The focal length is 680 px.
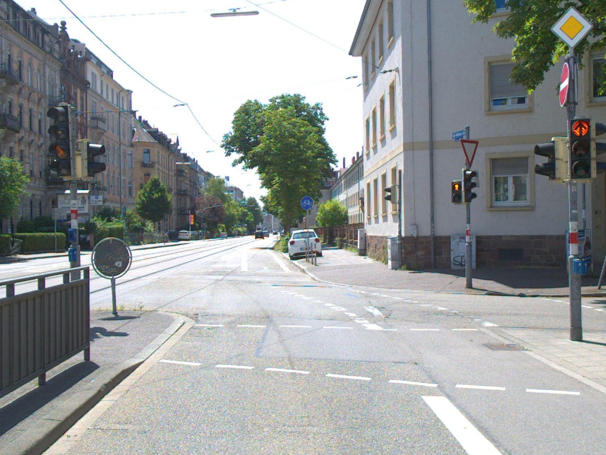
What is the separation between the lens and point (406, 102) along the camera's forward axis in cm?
2333

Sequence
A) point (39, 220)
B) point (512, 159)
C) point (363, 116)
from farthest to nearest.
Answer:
point (39, 220) → point (363, 116) → point (512, 159)

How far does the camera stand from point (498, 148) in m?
22.4

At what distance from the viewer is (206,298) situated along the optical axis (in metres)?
15.3

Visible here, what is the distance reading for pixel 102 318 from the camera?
37.1ft

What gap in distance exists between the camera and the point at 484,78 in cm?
2254

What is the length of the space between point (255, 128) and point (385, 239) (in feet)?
111

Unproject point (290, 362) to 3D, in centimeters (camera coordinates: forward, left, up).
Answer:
(805, 15, -152)

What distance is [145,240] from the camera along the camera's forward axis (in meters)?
77.1

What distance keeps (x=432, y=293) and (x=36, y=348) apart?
12.8 metres

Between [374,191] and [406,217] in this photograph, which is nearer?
[406,217]

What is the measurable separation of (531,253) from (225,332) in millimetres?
14437

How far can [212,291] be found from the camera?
1705cm

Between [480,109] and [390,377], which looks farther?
[480,109]

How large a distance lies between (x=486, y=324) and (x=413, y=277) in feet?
31.4

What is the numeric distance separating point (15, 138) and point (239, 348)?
4944cm

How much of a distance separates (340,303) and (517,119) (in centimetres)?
1121

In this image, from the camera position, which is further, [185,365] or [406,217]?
[406,217]

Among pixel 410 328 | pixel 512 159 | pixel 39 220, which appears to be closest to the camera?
pixel 410 328

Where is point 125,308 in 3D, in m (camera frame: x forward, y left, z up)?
(12.62, 3.30, -1.44)

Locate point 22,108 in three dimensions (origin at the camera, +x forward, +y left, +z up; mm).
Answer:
(57287, 23669, 9510)

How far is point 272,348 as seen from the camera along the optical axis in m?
9.02

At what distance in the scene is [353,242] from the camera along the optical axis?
4162 centimetres
